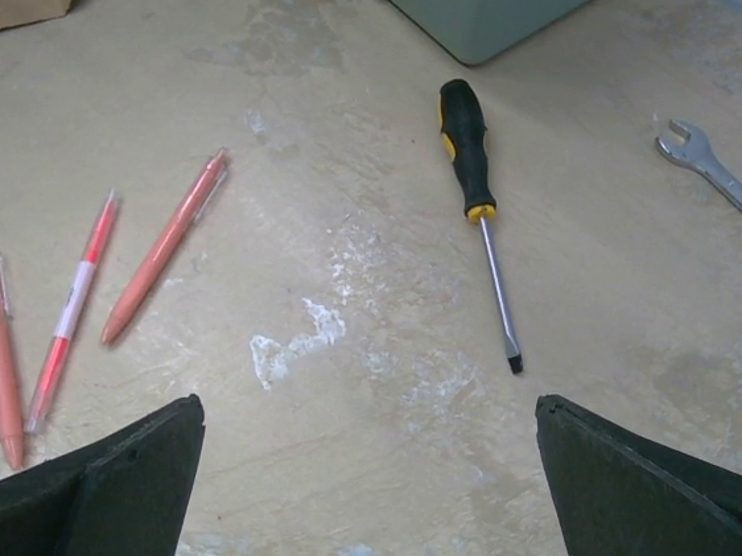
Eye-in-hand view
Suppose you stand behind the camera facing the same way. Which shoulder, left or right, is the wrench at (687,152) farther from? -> Left
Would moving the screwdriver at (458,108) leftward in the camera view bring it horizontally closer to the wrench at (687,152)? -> No
